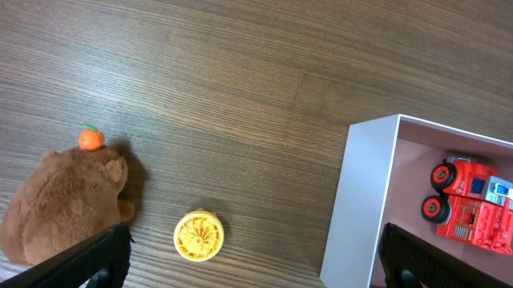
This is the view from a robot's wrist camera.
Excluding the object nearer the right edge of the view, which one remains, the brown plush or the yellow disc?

the brown plush

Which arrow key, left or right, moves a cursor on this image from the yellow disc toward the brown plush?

left

